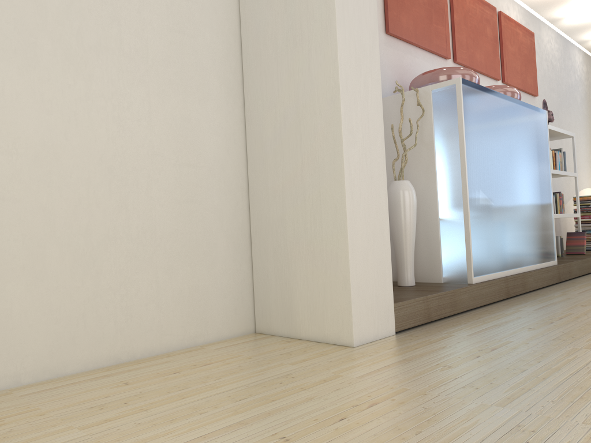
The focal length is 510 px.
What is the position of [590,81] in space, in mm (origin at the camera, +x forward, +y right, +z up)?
(8130, 4680, 2223)

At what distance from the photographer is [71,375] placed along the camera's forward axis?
219cm

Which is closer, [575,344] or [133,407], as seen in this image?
[133,407]

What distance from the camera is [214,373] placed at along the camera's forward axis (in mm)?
2105

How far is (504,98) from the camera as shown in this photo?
396 cm

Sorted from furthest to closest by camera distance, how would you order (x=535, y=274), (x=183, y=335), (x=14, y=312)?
1. (x=535, y=274)
2. (x=183, y=335)
3. (x=14, y=312)

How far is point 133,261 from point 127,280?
0.32 ft

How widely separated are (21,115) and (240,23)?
1.39 m

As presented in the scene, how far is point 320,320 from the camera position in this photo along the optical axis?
2.59 metres

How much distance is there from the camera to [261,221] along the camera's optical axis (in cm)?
289

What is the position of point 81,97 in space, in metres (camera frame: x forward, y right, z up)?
(2.31, -0.96, 0.56)

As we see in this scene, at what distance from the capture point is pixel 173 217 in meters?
2.61

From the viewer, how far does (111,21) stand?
243cm

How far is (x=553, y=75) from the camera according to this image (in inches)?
271

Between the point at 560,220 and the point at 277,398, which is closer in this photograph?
the point at 277,398

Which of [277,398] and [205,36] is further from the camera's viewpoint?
[205,36]

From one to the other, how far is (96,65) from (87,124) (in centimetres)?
29

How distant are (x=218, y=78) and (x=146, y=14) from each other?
19.5 inches

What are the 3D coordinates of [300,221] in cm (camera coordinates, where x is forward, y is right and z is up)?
(268, 3, 0)

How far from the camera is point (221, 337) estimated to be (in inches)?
110

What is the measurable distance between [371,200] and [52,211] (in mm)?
1492

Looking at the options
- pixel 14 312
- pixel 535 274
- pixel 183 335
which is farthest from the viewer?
pixel 535 274

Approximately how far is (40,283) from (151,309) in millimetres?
536
